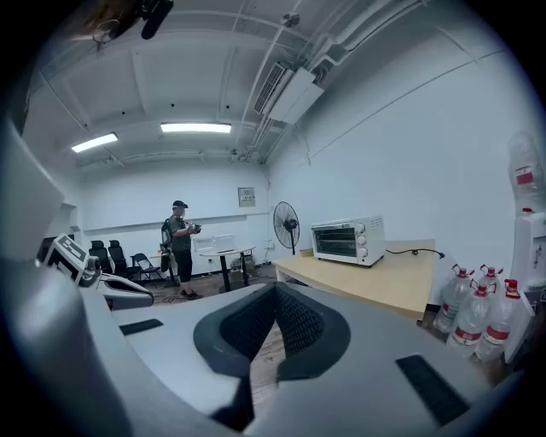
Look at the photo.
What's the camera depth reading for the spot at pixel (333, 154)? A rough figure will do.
The camera is 1.6 metres from the spot at pixel (333, 154).

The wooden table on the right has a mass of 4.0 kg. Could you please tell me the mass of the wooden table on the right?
The wooden table on the right has a mass of 4.0 kg.

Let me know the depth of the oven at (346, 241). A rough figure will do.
Roughly 0.7 metres.

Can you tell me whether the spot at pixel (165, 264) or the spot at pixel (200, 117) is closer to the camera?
The spot at pixel (165, 264), it seems.

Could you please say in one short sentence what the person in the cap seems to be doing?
The person seems to be standing and handling something held in front of them.

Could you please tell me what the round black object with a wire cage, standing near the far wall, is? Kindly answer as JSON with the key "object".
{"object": "fan"}

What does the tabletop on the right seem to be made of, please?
Light-coloured wood

